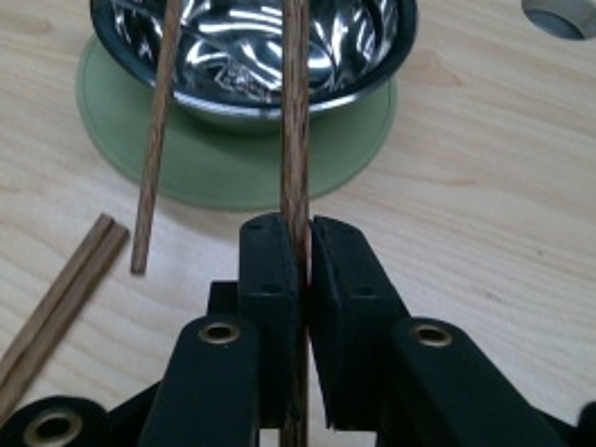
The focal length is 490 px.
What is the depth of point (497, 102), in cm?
25.6
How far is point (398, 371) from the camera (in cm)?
6.7
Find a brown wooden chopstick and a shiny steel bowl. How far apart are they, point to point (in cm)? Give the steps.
Brown wooden chopstick: pixel (111, 233), depth ~ 20.1 cm
Shiny steel bowl: pixel (362, 1), depth ~ 23.0 cm
Difference across the image ~ 15.5 cm
Depth difference = 23.0 - 20.1 = 2.9 cm
Straight-line distance = sqrt(difference across the image**2 + depth difference**2) = sqrt(15.5**2 + 2.9**2) = 15.8 cm
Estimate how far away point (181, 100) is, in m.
0.176
